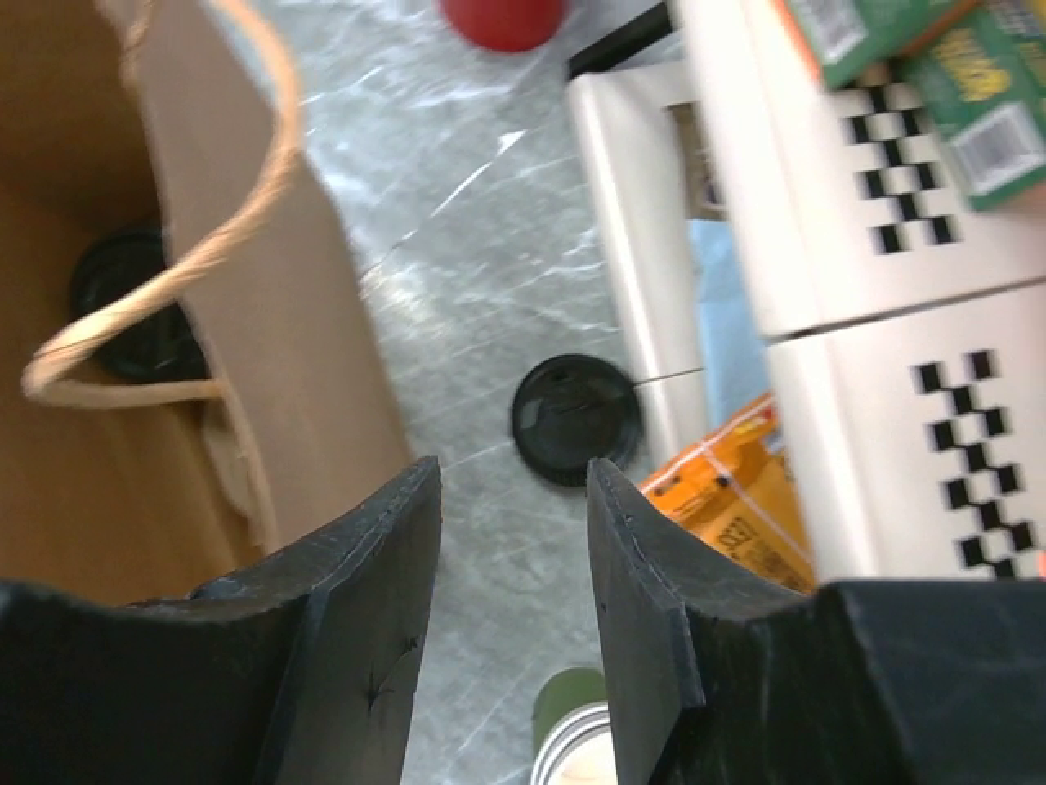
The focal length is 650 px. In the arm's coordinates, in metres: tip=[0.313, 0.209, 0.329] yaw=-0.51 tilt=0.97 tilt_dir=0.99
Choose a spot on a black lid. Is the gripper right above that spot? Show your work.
Black lid: at (576, 408)
Spot straight below the gripper: (484, 455)
Error right in the image ~ 0.063 m
Error up in the image ~ 0.033 m
Image right, in the arm's axes = (cos(yaw), sin(yaw)) = (cos(-0.51), sin(-0.51)) = (0.873, -0.488)
Image up, in the arm's axes = (-sin(yaw), cos(yaw)) = (0.488, 0.873)
Move = error right * image right + error up * image up = 0.063 * (0.873, -0.488) + 0.033 * (0.488, 0.873) = (0.071, -0.002) m
New position = tip + move = (0.313, 0.209) + (0.071, -0.002) = (0.384, 0.207) m
Length of the move = sqrt(0.071**2 + (-0.002)**2) = 0.071 m
Lined up (within 0.02 m)? 0.071 >= 0.02, so no
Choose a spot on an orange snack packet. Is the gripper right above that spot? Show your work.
Orange snack packet: at (728, 489)
Spot straight below the gripper: (484, 455)
Error right in the image ~ 0.155 m
Error up in the image ~ -0.022 m
Image right, in the arm's axes = (cos(yaw), sin(yaw)) = (cos(-0.51), sin(-0.51)) = (0.873, -0.488)
Image up, in the arm's axes = (-sin(yaw), cos(yaw)) = (0.488, 0.873)
Move = error right * image right + error up * image up = 0.155 * (0.873, -0.488) + (-0.022) * (0.488, 0.873) = (0.125, -0.095) m
New position = tip + move = (0.313, 0.209) + (0.125, -0.095) = (0.438, 0.114) m
Length of the move = sqrt(0.125**2 + (-0.095)**2) = 0.157 m
Lined up (within 0.02 m)? 0.157 >= 0.02, so no
